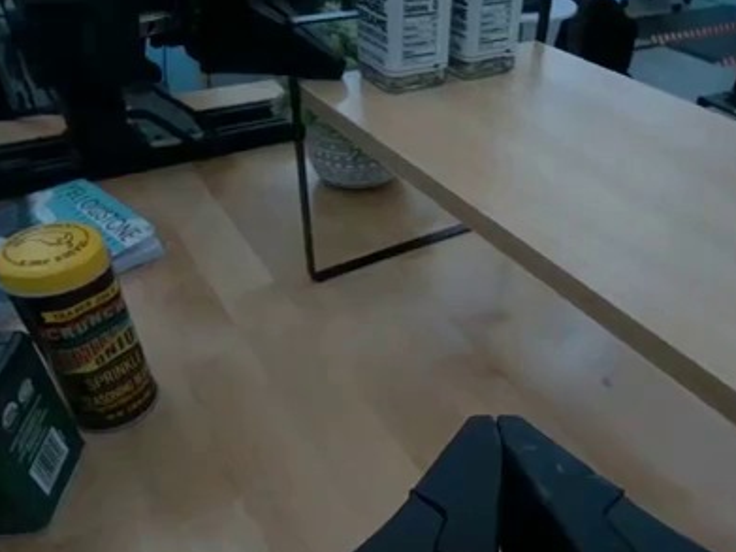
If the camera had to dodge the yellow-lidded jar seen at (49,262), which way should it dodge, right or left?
right
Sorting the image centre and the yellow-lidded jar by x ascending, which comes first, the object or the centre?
the object
